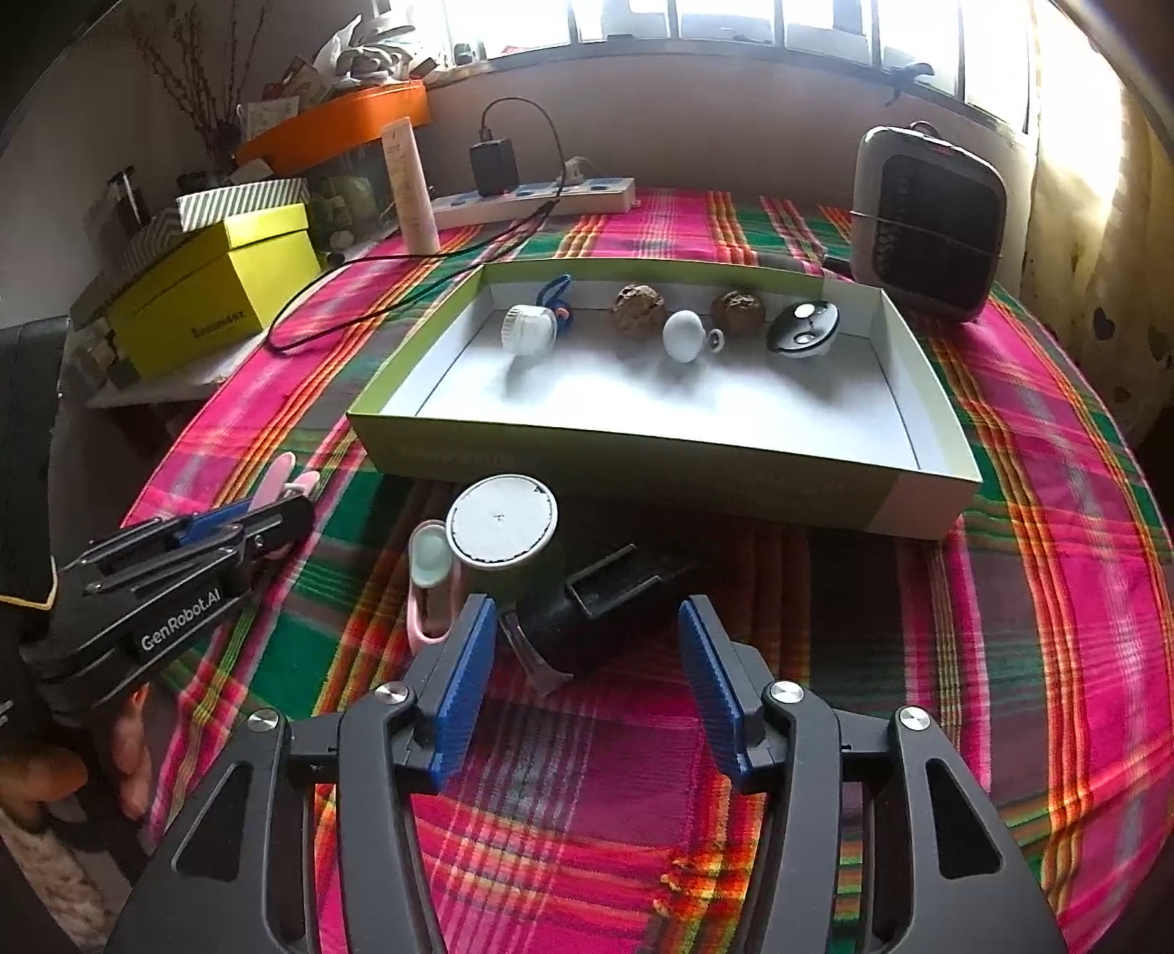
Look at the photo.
If the white ball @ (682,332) is ranked as less distant from the camera than the white lid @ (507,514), is that ranking correct or wrong?
[A] correct
[B] wrong

[B] wrong

If the camera's far clipping plane were pulled steadily inward, which of the white lid or the white ball would get clipped first?
[A] the white ball
[B] the white lid

[A] the white ball

